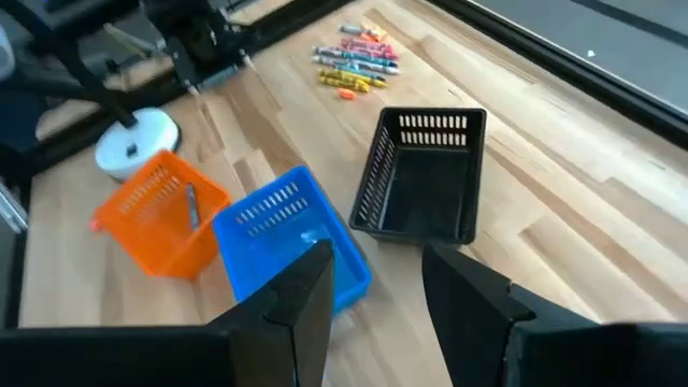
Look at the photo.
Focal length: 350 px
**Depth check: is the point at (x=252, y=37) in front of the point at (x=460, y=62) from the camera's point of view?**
no

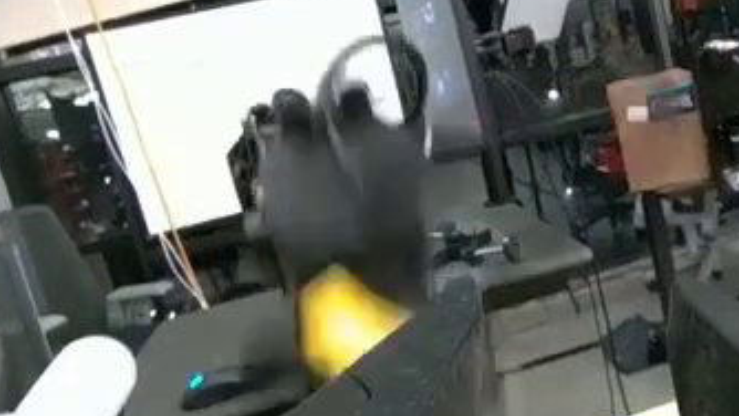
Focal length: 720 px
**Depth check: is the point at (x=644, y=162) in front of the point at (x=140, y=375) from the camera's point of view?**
no

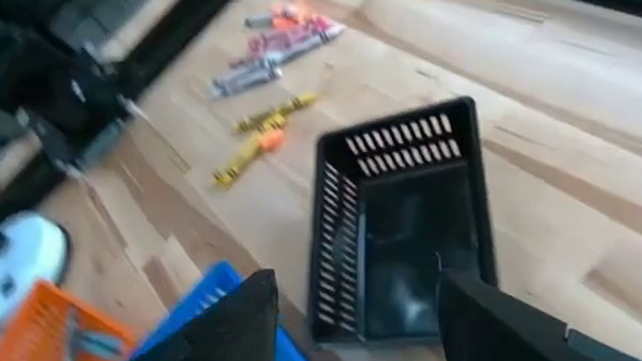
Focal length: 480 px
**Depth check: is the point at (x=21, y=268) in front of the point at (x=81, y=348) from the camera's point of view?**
no

